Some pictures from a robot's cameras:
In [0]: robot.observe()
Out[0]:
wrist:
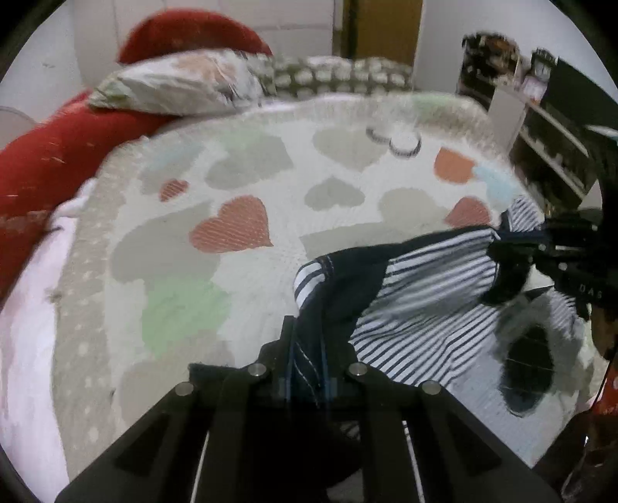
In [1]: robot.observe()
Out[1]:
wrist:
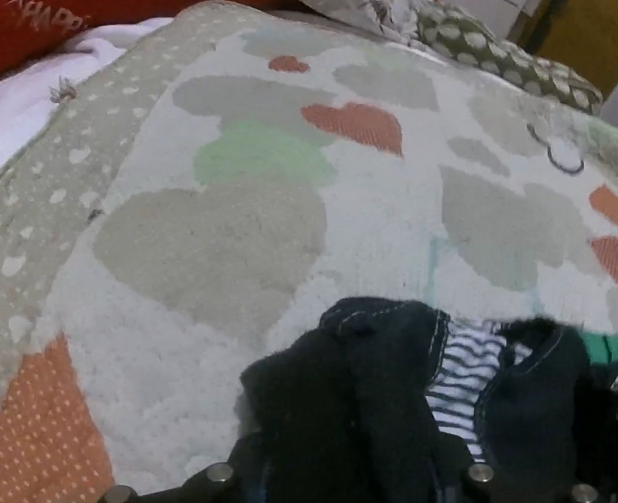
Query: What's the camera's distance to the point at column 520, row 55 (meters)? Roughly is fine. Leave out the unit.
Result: 0.53
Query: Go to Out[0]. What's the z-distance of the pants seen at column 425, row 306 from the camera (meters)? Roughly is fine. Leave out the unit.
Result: 0.17
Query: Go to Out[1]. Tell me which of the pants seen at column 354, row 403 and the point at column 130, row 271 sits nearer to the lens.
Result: pants seen at column 354, row 403
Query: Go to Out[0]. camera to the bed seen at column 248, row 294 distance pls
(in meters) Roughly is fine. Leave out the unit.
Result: 0.20
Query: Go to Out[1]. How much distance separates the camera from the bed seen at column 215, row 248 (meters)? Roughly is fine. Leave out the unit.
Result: 0.18
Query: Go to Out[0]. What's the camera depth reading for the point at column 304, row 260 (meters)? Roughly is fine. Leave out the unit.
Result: 0.22
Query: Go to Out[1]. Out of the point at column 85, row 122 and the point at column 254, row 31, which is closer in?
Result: point at column 85, row 122
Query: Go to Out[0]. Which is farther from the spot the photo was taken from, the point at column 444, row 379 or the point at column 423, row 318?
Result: point at column 423, row 318
